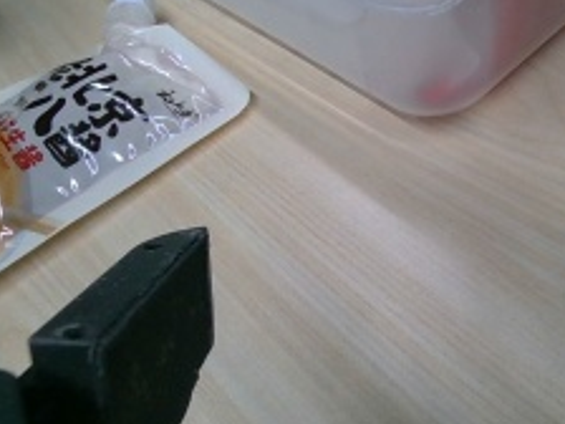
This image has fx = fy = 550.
The camera sees the point at (462, 185) at a depth of 167 mm.
The point at (195, 283) and the point at (462, 185) are 105 mm apart.
The point at (124, 49) is at a depth of 234 mm.
From the lens, the point at (56, 268) is about 191 mm away.
The picture puts the point at (556, 354) at a depth of 129 mm.
The camera is separated from the point at (250, 99) by 218 mm.
